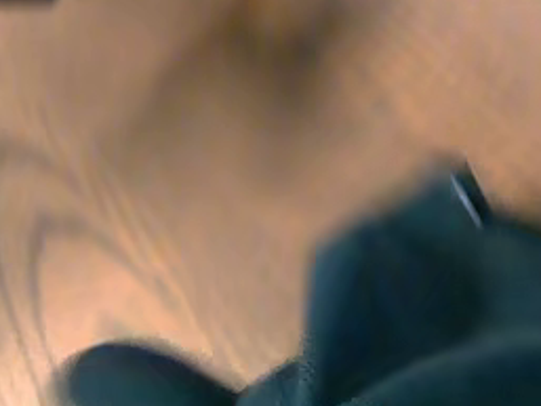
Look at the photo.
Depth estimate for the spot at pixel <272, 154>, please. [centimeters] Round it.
45
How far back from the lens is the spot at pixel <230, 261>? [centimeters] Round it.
41
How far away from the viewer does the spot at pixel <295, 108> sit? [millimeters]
462
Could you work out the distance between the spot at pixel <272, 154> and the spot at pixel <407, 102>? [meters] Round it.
0.09
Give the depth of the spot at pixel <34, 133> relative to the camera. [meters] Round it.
0.52
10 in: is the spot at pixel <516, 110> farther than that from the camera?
yes
